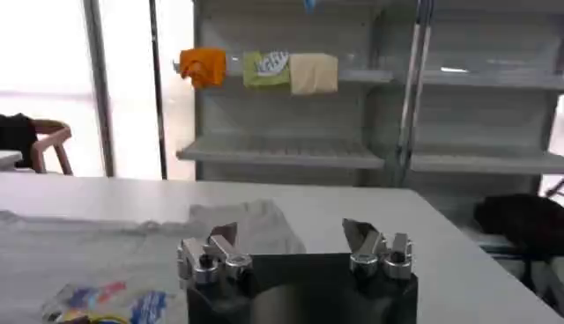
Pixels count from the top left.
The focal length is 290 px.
1. Less than 0.2 meters from the camera: is that where the shirt @ (106, 254) is?
no
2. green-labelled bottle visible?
no
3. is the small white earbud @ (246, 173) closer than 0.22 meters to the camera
There isn't a small white earbud in this view.
